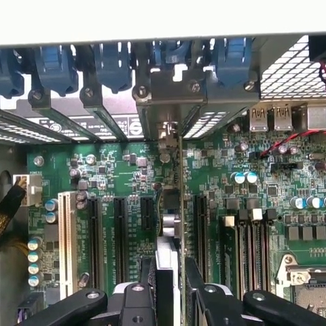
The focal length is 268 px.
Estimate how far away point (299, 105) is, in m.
0.187
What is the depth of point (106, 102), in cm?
10.6
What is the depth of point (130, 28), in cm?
6.1
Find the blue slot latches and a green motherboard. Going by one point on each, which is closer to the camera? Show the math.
Blue slot latches: at (114, 64), depth ~ 8.9 cm
Green motherboard: at (270, 225), depth ~ 20.6 cm
Compare the depths: 8.9 < 20.6
Closer to the camera: blue slot latches
